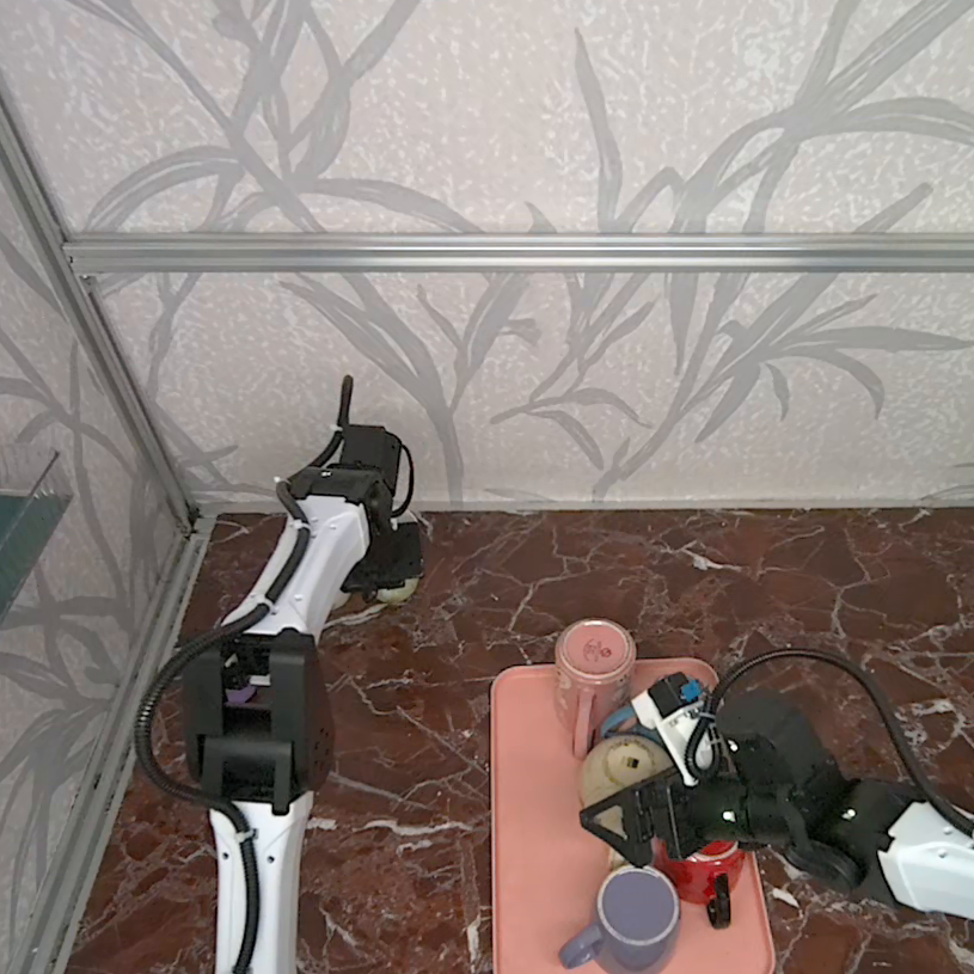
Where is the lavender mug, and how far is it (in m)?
(632, 932), 0.778 m
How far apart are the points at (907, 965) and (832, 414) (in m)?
0.681
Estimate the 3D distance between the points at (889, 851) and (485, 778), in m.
0.490
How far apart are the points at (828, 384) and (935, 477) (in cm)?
24.8
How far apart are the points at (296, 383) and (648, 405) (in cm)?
45.5
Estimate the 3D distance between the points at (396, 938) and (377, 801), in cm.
15.1
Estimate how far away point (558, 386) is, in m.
1.138
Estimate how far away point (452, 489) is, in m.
1.262
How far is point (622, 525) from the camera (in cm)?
122.8
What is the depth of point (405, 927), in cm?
87.4
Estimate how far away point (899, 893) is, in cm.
60.4
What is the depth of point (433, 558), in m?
1.199
